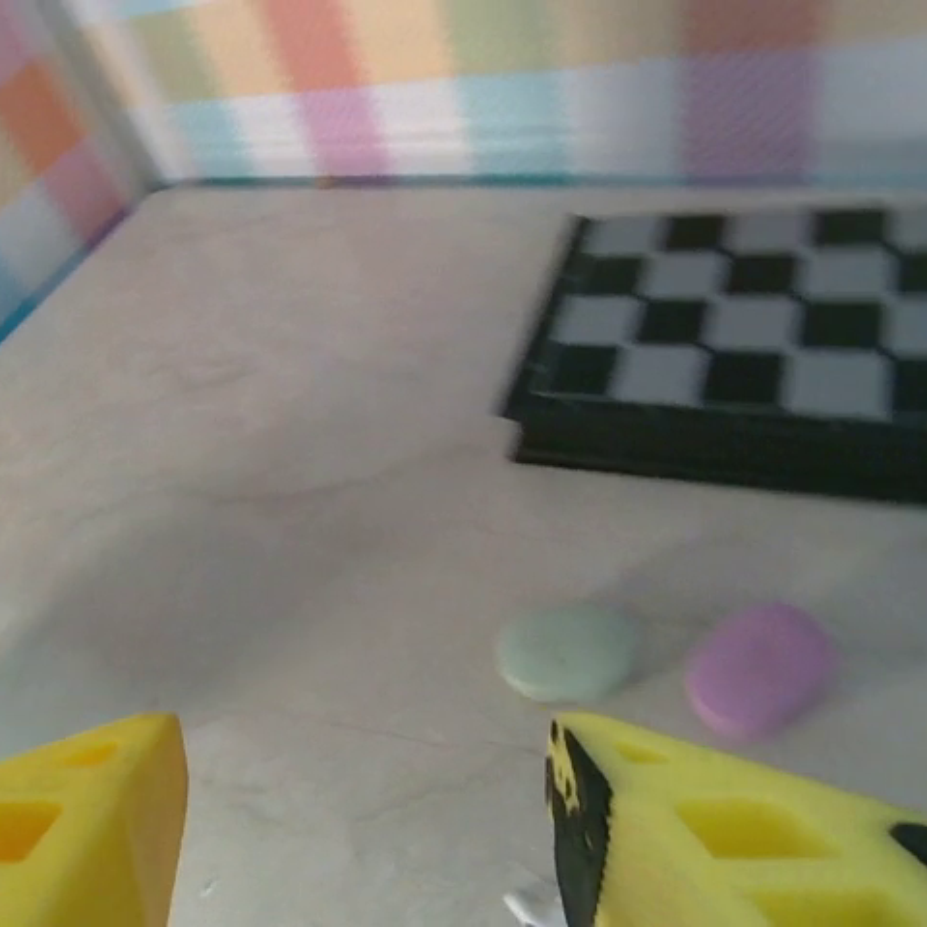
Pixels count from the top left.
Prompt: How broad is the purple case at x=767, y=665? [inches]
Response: 2.4 in

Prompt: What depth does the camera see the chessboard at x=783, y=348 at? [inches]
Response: 14.9 in

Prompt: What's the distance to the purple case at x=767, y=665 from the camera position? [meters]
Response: 0.300 m

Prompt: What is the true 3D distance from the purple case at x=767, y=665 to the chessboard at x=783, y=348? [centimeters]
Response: 16.6 cm

